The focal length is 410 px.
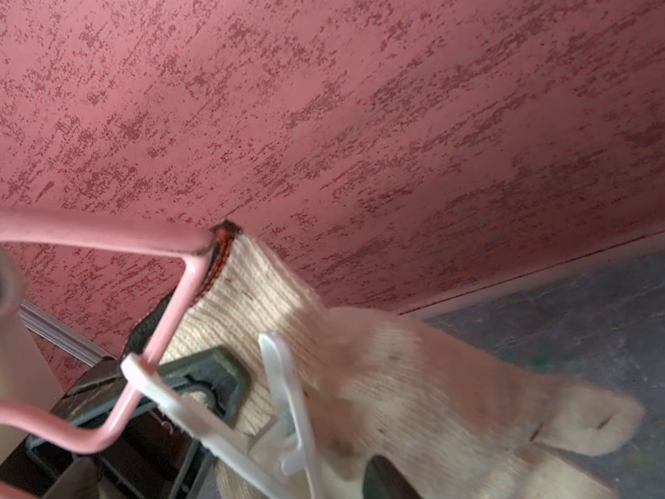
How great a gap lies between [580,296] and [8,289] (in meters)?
0.540

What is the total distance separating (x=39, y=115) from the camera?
42.6 centimetres

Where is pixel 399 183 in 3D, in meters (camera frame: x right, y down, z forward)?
(0.068, -0.068, 0.489)

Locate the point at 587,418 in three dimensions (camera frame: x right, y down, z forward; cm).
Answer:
(8.6, 5.6, 17.4)

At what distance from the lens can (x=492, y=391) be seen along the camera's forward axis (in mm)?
155

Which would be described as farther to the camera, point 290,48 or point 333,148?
point 333,148

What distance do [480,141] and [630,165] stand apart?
0.134 metres

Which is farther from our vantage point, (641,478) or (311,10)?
(641,478)

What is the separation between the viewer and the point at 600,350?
1.561 ft

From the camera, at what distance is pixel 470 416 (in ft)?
0.483

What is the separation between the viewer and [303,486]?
0.478 ft

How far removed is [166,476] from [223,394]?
4.7 cm

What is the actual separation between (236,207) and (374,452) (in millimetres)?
422

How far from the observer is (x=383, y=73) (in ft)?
1.323

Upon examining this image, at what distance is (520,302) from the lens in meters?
0.553

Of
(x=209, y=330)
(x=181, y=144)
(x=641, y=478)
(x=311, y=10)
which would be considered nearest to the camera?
(x=209, y=330)

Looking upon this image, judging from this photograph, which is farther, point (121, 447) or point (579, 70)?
point (579, 70)

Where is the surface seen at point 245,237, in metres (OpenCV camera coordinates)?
(-0.028, -0.003, 0.126)

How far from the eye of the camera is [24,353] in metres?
0.148

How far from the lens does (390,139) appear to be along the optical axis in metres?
0.450

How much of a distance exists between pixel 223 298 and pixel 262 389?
3.2 cm

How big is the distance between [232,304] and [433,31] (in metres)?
0.334

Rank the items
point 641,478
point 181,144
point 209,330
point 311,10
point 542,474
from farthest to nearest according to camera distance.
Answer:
point 181,144 → point 641,478 → point 311,10 → point 542,474 → point 209,330
